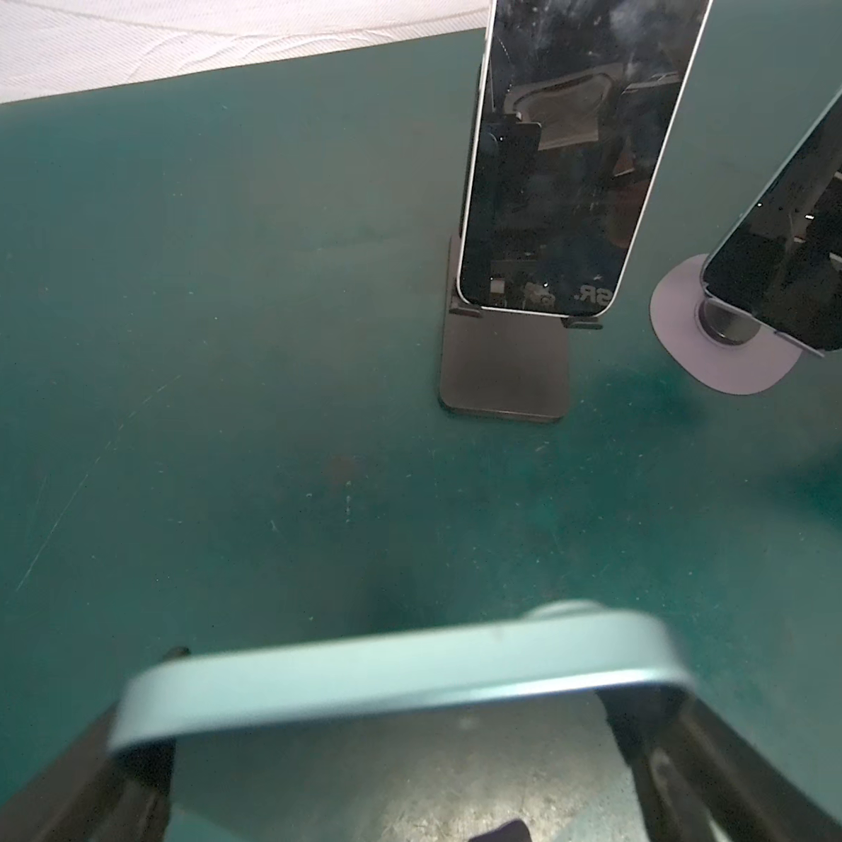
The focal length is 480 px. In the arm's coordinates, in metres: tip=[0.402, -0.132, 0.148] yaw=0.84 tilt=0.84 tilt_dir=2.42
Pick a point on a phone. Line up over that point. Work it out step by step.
Phone: pixel (395, 680)
Spot straight below the gripper: (398, 681)
Offset right in the image ~ 0.000 m
Offset up in the image ~ 0.005 m
Image right, in the arm's axes = (cos(yaw), sin(yaw)) = (cos(0.84), sin(0.84)) = (0.667, 0.745)
Image up, in the arm's axes = (-sin(yaw), cos(yaw)) = (-0.745, 0.667)
Move = offset right * image right + offset up * image up = 0.000 * (0.667, 0.745) + 0.005 * (-0.745, 0.667) = (-0.004, 0.003) m
New position = tip + move = (0.402, -0.132) + (-0.004, 0.003) = (0.398, -0.129) m
Distance to move = sqrt((-0.004)**2 + 0.003**2) = 0.005 m
Lined up already (within 0.02 m)? 0.005 < 0.02, so yes
